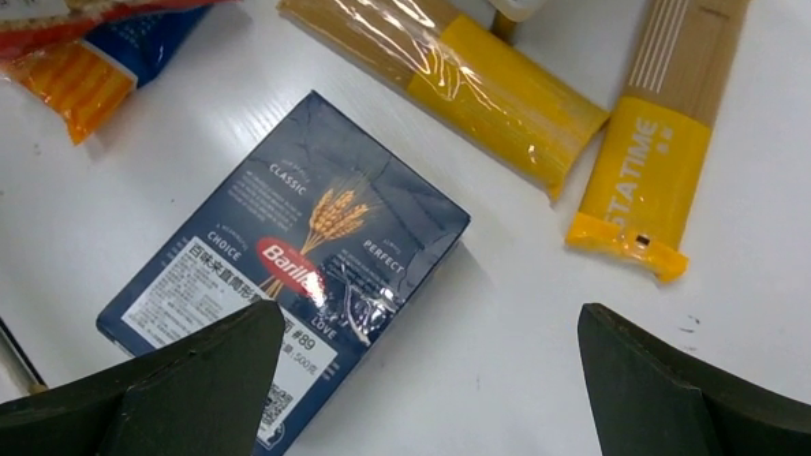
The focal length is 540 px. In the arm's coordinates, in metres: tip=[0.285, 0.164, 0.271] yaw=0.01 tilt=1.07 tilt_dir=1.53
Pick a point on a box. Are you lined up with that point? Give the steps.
Box: pixel (322, 227)
Going straight down, the gripper lands at: (410, 337)
Error right in the picture ≈ -0.058 m
Error up in the picture ≈ 0.066 m
Picture right, in the arm's axes = (cos(yaw), sin(yaw)) = (cos(0.01), sin(0.01)) = (1.000, 0.010)
Picture up, in the arm's axes = (-sin(yaw), cos(yaw)) = (-0.010, 1.000)
Move = error right · picture right + error up · picture up = -0.058 · (1.000, 0.010) + 0.066 · (-0.010, 1.000) = (-0.059, 0.065) m
Goal = tip + move = (0.285, 0.164) + (-0.059, 0.065) = (0.226, 0.229) m
Length of the move = √((-0.059)² + 0.065²) = 0.088 m
Lined up (within 0.02 m)? 0.088 ≥ 0.02, so no
